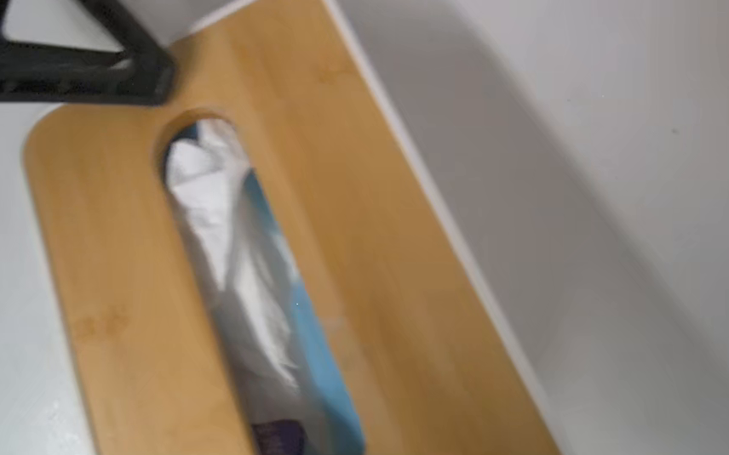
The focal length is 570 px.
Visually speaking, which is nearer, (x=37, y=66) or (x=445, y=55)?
(x=37, y=66)

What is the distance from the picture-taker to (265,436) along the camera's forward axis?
0.558ft

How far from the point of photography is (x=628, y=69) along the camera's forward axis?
0.28m

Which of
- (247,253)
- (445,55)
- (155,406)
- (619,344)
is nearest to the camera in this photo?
(155,406)

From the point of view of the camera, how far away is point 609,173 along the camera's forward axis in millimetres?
272

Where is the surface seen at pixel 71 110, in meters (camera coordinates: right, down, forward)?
(-0.101, -0.037, 0.184)

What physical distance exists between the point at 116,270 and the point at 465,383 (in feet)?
0.35

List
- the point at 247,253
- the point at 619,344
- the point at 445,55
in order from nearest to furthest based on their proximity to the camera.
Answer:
1. the point at 247,253
2. the point at 619,344
3. the point at 445,55

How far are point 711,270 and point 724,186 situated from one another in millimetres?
34

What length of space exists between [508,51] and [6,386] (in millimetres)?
280

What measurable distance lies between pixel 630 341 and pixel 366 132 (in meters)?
0.15

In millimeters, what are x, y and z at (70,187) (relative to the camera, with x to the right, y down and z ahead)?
(-98, -12, 177)

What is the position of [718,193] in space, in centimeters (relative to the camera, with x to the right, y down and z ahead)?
(14.4, -1.2, 27.1)

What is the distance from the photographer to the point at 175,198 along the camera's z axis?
181mm

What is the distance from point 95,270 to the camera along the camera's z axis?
0.17 m

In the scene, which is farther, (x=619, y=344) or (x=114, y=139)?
(x=619, y=344)

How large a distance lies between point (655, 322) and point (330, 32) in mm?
176

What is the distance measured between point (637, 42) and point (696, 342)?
0.12 metres

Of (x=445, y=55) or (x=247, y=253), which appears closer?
(x=247, y=253)

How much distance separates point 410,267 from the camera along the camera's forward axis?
0.541 ft

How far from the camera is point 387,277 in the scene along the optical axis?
164 mm

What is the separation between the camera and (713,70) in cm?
28.2

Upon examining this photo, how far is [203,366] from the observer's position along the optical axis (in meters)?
0.16
